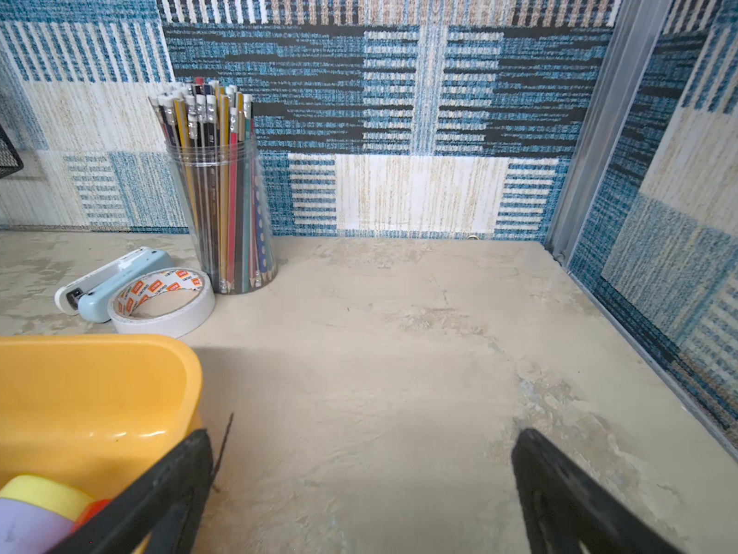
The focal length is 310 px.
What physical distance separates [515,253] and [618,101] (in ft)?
0.68

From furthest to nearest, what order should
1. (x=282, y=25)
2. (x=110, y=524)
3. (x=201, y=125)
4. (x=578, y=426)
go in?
(x=282, y=25)
(x=201, y=125)
(x=578, y=426)
(x=110, y=524)

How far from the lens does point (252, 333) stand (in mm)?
305

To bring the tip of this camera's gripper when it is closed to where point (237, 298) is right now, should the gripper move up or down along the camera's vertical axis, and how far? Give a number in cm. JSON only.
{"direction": "up", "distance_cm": 2.8}

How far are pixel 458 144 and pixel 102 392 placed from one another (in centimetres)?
46.6

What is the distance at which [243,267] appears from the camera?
0.34 meters

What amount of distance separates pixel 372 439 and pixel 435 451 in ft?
0.14

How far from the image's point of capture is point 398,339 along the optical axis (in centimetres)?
30.1

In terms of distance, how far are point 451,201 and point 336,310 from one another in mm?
266

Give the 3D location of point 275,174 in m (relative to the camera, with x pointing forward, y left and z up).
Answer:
(0.471, 0.143, 0.145)

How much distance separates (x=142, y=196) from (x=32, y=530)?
46.4cm

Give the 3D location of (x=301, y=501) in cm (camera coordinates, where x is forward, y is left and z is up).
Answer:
(19.0, 4.1, -12.8)

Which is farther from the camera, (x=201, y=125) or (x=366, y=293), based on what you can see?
(x=366, y=293)

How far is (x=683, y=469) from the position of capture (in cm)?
21.1

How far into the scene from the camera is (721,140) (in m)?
0.28

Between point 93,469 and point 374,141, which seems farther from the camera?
point 374,141

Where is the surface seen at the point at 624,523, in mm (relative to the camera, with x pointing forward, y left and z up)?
(63, -51, -46)

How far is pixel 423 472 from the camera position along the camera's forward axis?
0.20 metres

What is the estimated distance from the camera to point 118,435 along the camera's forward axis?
217 millimetres

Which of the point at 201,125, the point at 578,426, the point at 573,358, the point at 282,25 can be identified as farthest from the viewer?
the point at 282,25

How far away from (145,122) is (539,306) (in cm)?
56.9

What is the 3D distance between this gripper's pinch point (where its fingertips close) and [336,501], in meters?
0.12

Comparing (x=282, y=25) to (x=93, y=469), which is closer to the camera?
(x=93, y=469)

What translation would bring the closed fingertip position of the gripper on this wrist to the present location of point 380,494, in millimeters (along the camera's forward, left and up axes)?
(99, -8, -76)

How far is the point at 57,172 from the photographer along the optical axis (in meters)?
0.47

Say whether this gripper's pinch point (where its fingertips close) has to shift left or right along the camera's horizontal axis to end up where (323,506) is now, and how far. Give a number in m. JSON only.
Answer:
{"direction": "left", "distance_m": 0.027}

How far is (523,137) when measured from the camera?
443 millimetres
